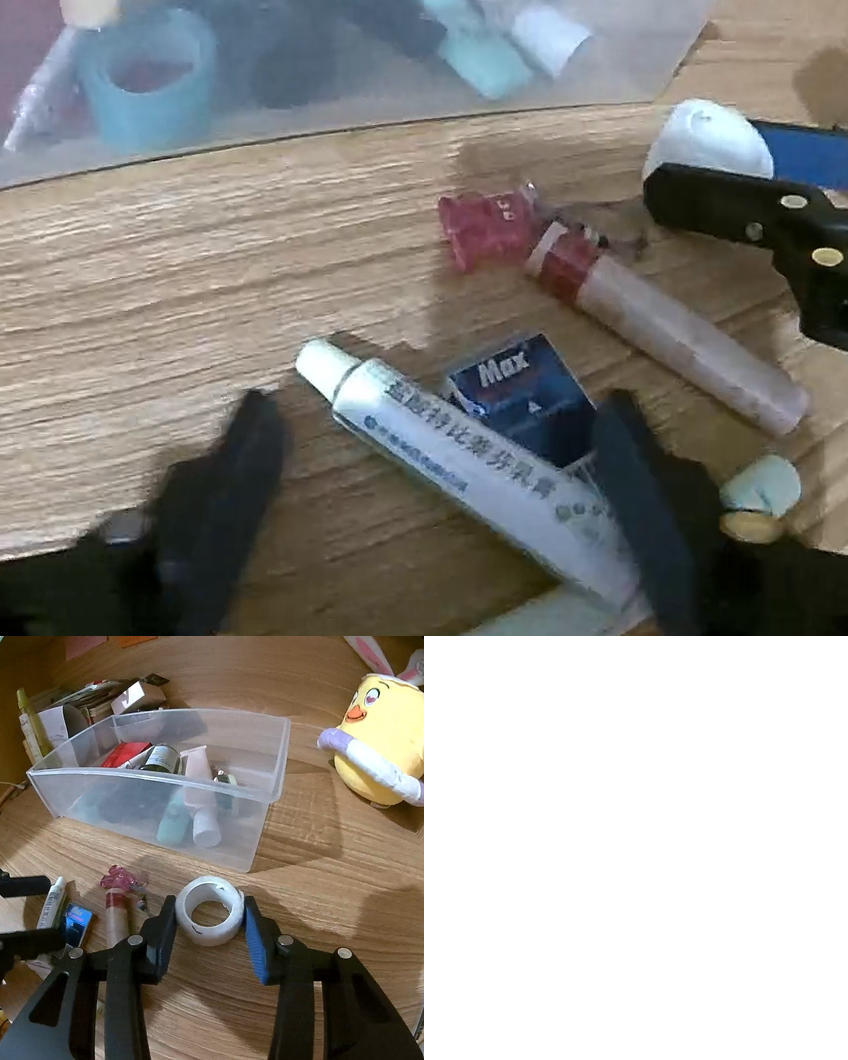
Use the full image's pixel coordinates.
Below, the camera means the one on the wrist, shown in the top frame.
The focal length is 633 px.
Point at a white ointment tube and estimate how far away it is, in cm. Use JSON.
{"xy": [441, 452], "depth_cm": 11.3}
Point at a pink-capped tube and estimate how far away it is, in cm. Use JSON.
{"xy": [645, 314], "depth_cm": 14.9}
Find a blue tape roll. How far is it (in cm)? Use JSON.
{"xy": [147, 78], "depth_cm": 13.4}
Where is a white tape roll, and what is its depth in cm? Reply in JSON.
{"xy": [712, 138], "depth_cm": 17.6}
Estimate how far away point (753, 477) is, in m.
0.126
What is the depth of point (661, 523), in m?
0.079
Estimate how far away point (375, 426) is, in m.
0.118
